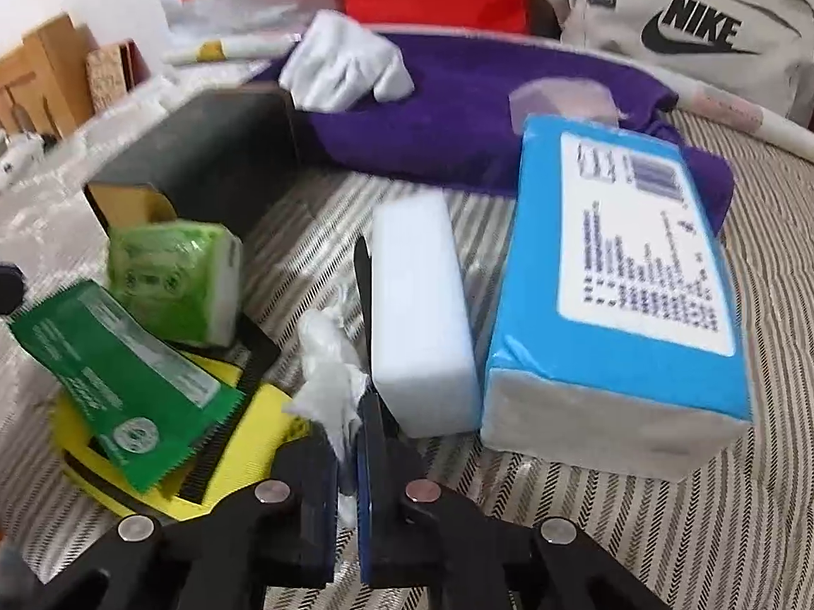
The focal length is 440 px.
If the image were wrongly displayed as its mirror image, which way would one look from the green packet near (147, 402) to find the white sponge block near (426, 376), left or right?
Answer: Left
On the horizontal interval spanning the centers of the green packet near (147, 402) and the white sponge block near (426, 376), which end, left or right, is the white sponge block near (426, 376) at?
Answer: Right
